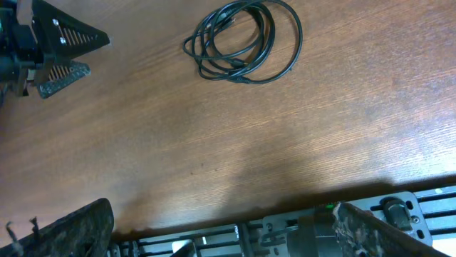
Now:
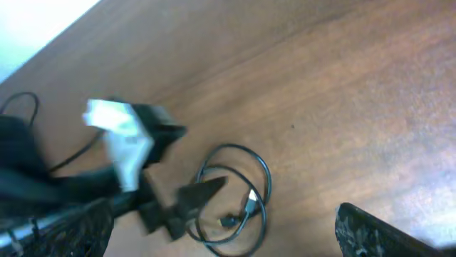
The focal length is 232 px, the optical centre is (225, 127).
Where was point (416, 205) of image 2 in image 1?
[387, 152]
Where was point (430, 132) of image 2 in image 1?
[410, 92]
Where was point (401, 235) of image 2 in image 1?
on the gripper
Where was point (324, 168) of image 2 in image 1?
[316, 119]
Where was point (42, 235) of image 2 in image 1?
on the gripper
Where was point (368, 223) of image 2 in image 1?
on the gripper
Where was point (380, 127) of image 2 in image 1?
[370, 85]
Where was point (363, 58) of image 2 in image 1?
[365, 18]
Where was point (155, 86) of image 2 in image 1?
[158, 33]
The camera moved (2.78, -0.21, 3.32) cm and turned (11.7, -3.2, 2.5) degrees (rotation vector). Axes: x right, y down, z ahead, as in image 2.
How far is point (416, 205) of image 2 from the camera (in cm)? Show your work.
Same point in image 1: (387, 152)
Lens distortion: small
Without the rotation = (387, 152) rotated by (-11.7, 3.2, -2.5) degrees = (417, 196)
Parallax in y = 196 - 205 = -9 px, too small to triangulate
Depth ≈ 25.9 cm
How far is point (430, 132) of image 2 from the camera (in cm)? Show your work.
Same point in image 1: (410, 92)
Lens distortion: small
Without the rotation = (410, 92) rotated by (-11.7, 3.2, -2.5) degrees = (429, 131)
Parallax in x = 429 - 430 = -1 px, too small to triangulate
Depth ≈ 26.7 cm
